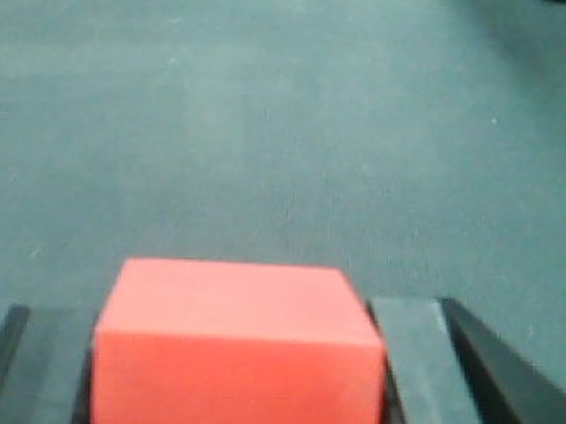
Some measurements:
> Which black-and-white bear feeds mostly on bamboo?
The giant panda
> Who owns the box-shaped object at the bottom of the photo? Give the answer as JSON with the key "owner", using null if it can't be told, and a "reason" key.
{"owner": null, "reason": "The photo doesn't show who owns it."}
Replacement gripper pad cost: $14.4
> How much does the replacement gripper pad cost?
The replacement gripper pad costs $14.4.
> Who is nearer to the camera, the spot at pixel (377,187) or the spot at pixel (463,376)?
The spot at pixel (463,376)
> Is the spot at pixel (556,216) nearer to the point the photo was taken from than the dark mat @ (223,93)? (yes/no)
Yes
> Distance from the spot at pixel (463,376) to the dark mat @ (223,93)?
617 mm
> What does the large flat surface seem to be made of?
Possibly fabric or rubber matting
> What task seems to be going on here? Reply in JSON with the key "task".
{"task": "holding or gripping a block-shaped object with a gripper"}
